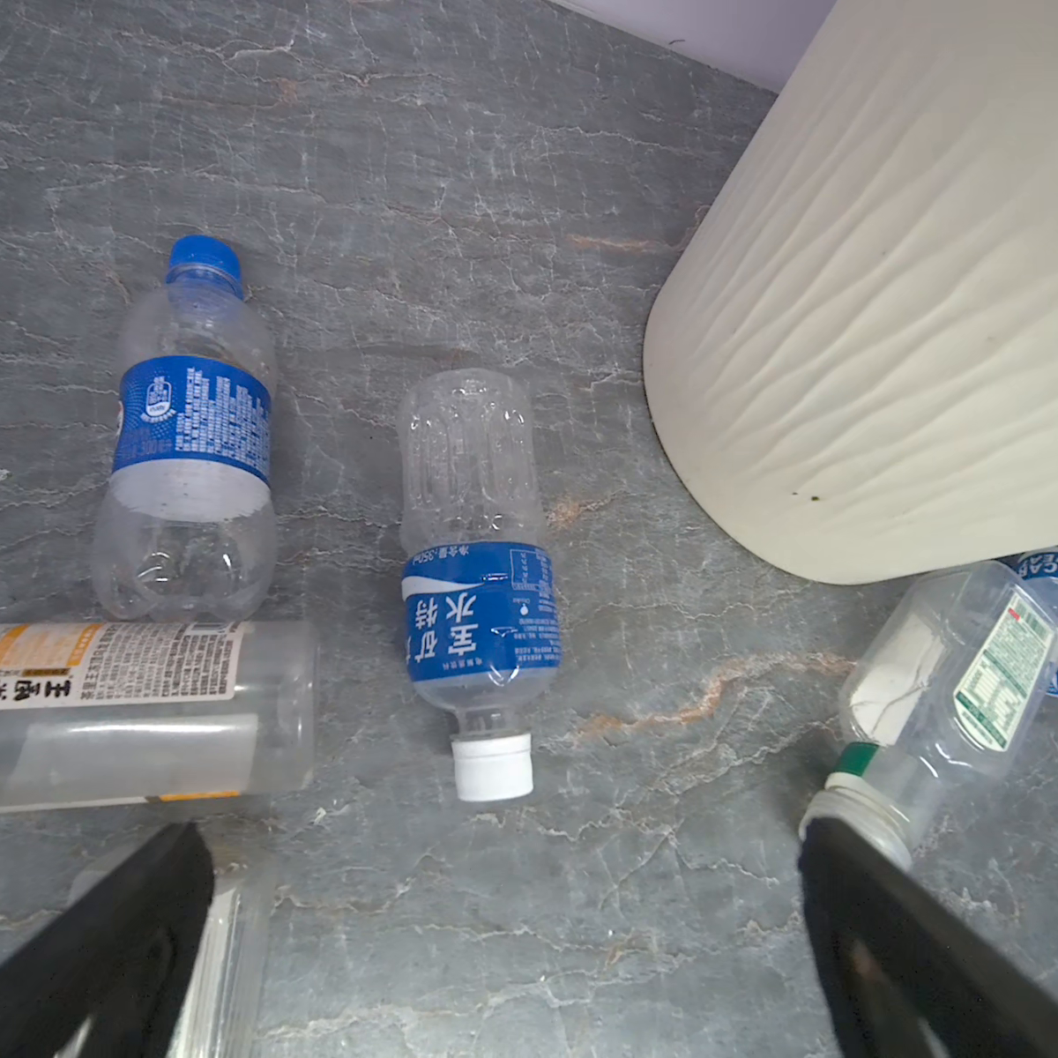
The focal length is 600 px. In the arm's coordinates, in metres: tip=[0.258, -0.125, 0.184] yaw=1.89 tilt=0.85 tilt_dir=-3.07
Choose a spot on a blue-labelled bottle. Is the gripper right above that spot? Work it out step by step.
Blue-labelled bottle: at (482, 633)
Spot straight below the gripper: (377, 796)
Offset right in the picture ≈ 0.029 m
Offset up in the picture ≈ 0.055 m
Picture right, in the arm's axes = (cos(yaw), sin(yaw)) = (cos(1.89), sin(1.89)) = (-0.314, 0.949)
Picture up, in the arm's axes = (-sin(yaw), cos(yaw)) = (-0.949, -0.314)
Move = offset right × picture right + offset up × picture up = 0.029 × (-0.314, 0.949) + 0.055 × (-0.949, -0.314) = (-0.061, 0.010) m
Target = tip + move = (0.258, -0.125) + (-0.061, 0.010) = (0.197, -0.115) m
Distance to move = √((-0.061)² + 0.010²) = 0.062 m
Lined up (within 0.02 m)? 0.062 ≥ 0.02, so no
